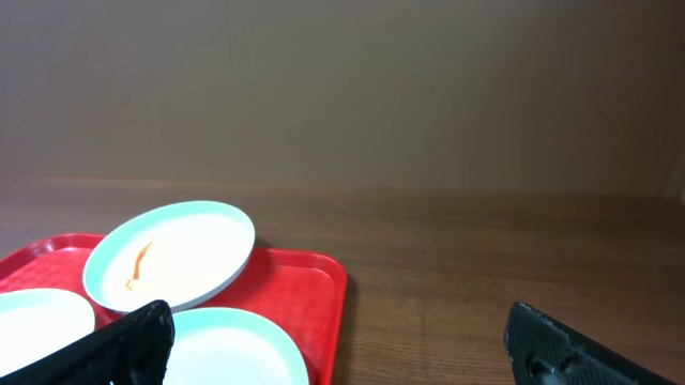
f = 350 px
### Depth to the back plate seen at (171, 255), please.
The range from the camera to the back plate seen at (171, 255) is 0.415 metres.

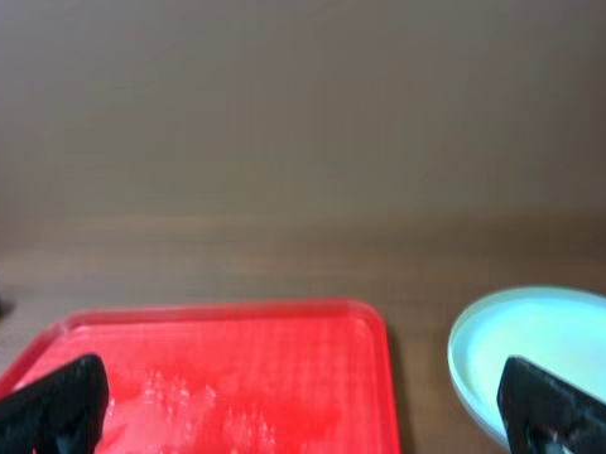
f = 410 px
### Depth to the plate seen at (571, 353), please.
The range from the camera to the plate seen at (571, 353) is 0.365 metres.

